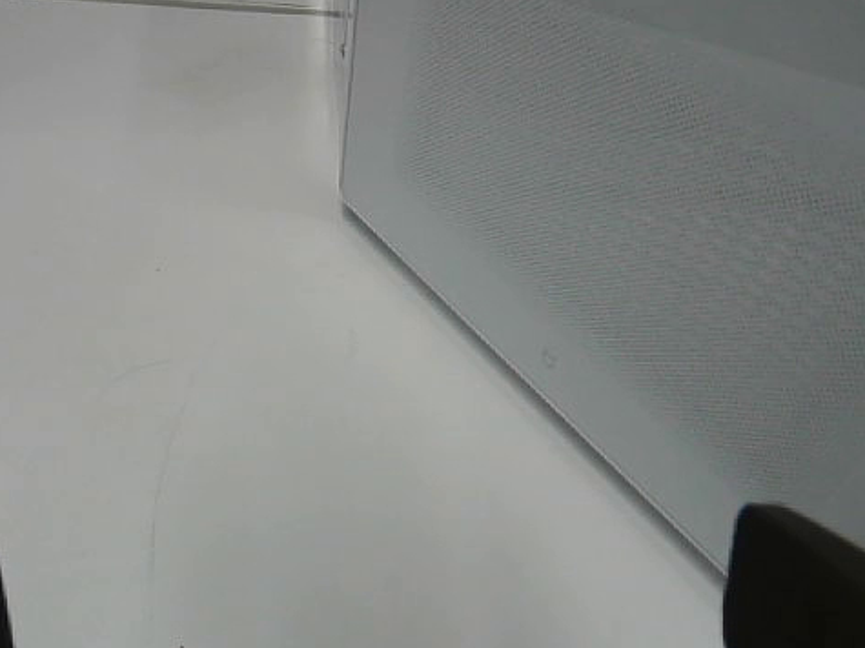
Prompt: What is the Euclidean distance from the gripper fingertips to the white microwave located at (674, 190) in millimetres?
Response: ~260mm.

